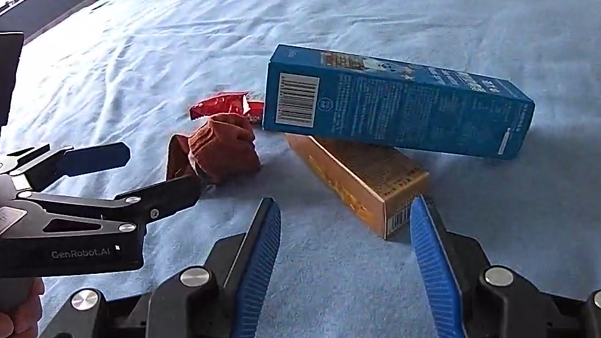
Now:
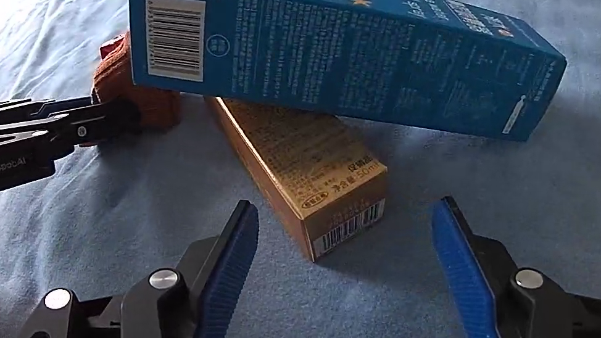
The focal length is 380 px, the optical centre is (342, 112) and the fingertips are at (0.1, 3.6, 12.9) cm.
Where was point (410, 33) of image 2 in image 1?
[437, 94]
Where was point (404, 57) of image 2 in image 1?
[434, 108]
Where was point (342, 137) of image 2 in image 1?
[399, 159]
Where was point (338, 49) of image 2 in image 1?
[397, 105]
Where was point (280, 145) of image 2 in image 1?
[361, 165]
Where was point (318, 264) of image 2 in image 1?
[389, 240]
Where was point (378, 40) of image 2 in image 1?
[419, 99]
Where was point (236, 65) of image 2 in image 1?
[335, 116]
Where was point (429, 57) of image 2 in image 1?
[449, 108]
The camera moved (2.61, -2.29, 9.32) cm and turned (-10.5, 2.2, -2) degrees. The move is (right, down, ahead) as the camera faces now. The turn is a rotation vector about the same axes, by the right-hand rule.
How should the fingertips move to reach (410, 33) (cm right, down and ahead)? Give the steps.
Match in image 1: (437, 94)
Lens distortion: too large to triangulate
Estimated depth ~ 13.1 cm
Right of the camera = (x - centre x) * depth / focal length = (410 - 342) * 13.1 / 380 = 2.3 cm
Down from the camera = (y - centre y) * depth / focal length = (33 - 112) * 13.1 / 380 = -2.7 cm
From the fingertips = (right, down, depth) - fingertips = (2.3, -2.7, 13.1) - (0.1, 3.6, 12.9) = (2.2, -6.3, 0.2) cm
Would the fingertips close on that exact spot? no
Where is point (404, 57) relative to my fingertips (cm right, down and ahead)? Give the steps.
Match in image 1: (434, 108)
Lens distortion: too large to triangulate
Estimated depth ~ 13.6 cm
Right of the camera = (x - centre x) * depth / focal length = (404 - 342) * 13.6 / 380 = 2.2 cm
Down from the camera = (y - centre y) * depth / focal length = (57 - 112) * 13.6 / 380 = -2.0 cm
From the fingertips = (right, down, depth) - fingertips = (2.2, -2.0, 13.6) - (0.1, 3.6, 12.9) = (2.1, -5.6, 0.7) cm
Would the fingertips close on that exact spot? no
